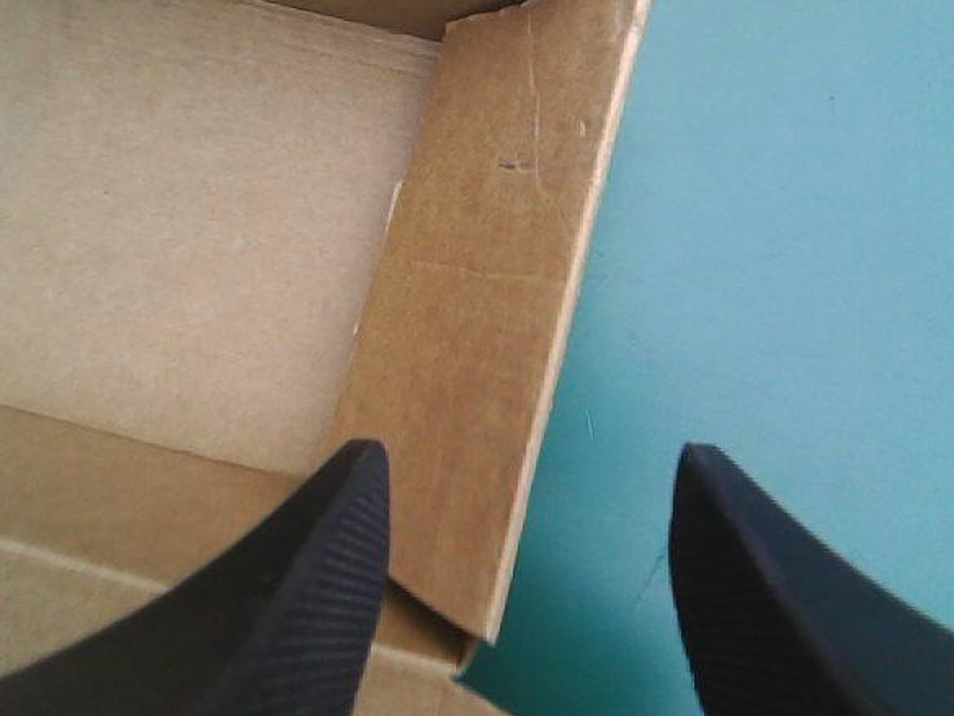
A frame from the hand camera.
> Figure out the three-component gripper-frame offset to the cardboard box at (303, 162). Roughly is fine. Answer in a sentence.
In the tool frame, the cardboard box at (303, 162) is offset from the fingertips by 89 mm to the left, 6 mm up and 215 mm forward.
